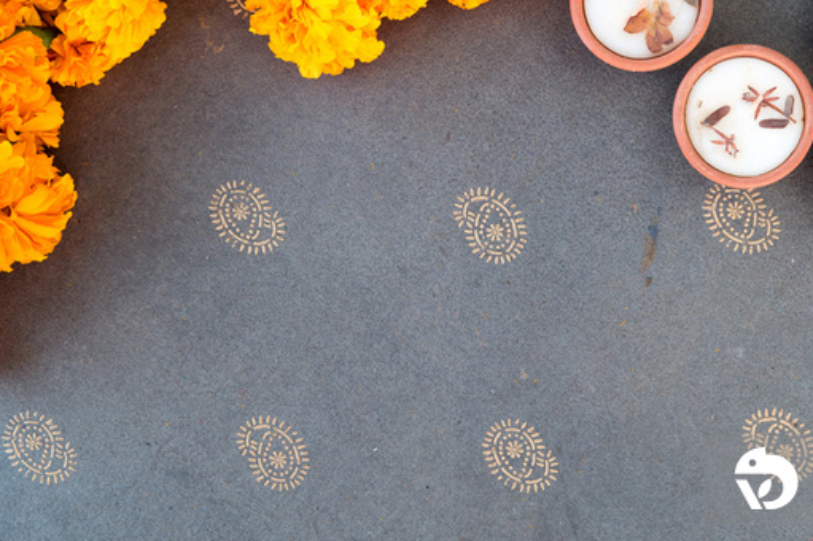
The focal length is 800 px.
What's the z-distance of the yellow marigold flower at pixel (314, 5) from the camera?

Somewhere near 289 mm.

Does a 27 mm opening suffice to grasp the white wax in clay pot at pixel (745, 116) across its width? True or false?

false

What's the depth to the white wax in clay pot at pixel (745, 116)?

Roughly 321 mm.

